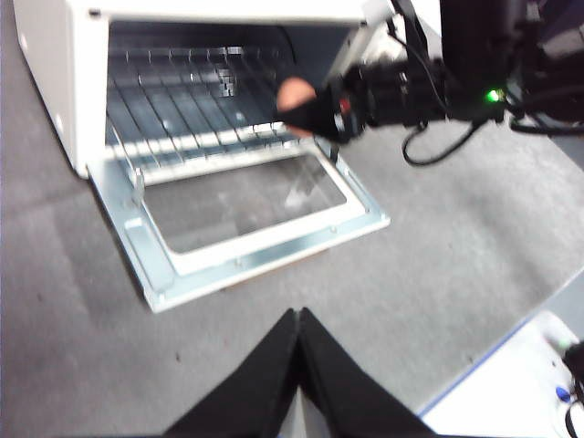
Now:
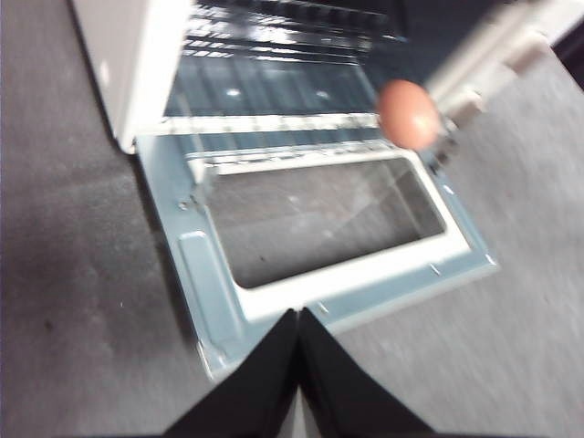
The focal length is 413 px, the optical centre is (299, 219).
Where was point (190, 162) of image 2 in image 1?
[129, 176]
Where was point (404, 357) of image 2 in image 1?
[321, 298]
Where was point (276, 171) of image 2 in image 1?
[203, 176]
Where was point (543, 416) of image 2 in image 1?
[448, 333]
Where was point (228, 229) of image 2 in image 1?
[169, 221]
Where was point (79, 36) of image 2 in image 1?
[41, 101]
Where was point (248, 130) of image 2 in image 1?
[172, 147]
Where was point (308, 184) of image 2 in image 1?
[234, 183]
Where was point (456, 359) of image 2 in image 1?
[367, 296]
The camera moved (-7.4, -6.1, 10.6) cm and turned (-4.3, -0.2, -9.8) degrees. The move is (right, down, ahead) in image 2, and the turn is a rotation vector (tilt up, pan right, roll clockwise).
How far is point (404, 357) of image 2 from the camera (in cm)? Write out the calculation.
Same point in image 1: (321, 298)
Lens distortion: small
Corrected for the turn = (321, 298) rotated by (4.3, 0.2, 9.8) degrees = (311, 269)
Parallax in x = 311 - 404 = -93 px
Pixels from centre = 311 - 299 = 12 px
Depth = (focal length · move right - pixels from centre · move ahead) / parallax = (413 · (-7.4) - 12 · 10.6) / (-93) = (-3056.2 - 127.2) / (-93) = -3183.4 / (-93) = 34.2 cm
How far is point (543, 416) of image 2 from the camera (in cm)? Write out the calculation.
Same point in image 1: (448, 333)
Lens distortion: small
Corrected for the turn = (448, 333) rotated by (4.3, 0.2, 9.8) degrees = (428, 324)
Parallax in x = 428 - 543 = -115 px
Pixels from centre = 428 - 299 = 129 px
Depth = (focal length · move right - pixels from centre · move ahead) / parallax = (413 · (-7.4) - 129 · 10.6) / (-115) = (-3056.2 - 1367.4) / (-115) = -4423.6 / (-115) = 38.5 cm
